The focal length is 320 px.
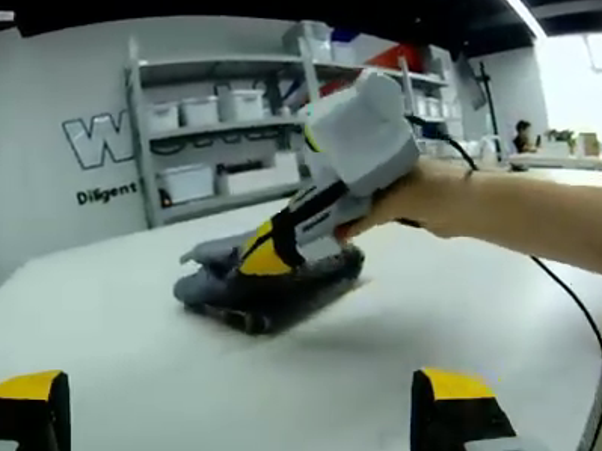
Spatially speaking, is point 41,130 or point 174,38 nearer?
point 41,130

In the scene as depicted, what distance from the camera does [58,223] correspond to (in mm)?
2053

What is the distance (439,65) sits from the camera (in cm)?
434.1

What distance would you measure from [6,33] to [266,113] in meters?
2.748

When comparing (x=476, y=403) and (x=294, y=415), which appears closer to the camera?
(x=476, y=403)

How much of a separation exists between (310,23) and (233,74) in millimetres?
928

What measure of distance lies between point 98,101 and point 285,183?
5.934ft

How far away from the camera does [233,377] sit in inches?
9.23

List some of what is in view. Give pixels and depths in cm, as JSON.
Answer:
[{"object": "white worktop", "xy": [202, 433], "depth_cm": 17.1}, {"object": "grey towel", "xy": [255, 285], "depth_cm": 30.5}]

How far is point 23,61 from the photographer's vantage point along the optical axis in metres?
1.671

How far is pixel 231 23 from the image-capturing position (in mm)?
2843

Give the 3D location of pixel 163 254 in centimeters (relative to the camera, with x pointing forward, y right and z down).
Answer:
(68.0, -31.1, 6.5)

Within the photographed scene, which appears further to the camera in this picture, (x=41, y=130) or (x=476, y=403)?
(x=41, y=130)

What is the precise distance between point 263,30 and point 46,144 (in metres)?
2.517

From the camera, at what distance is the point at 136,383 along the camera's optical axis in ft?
0.728

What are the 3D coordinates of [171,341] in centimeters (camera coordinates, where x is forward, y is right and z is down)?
(29.4, -13.0, 12.0)

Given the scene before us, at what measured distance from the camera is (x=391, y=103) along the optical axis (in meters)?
0.196

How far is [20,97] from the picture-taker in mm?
1715
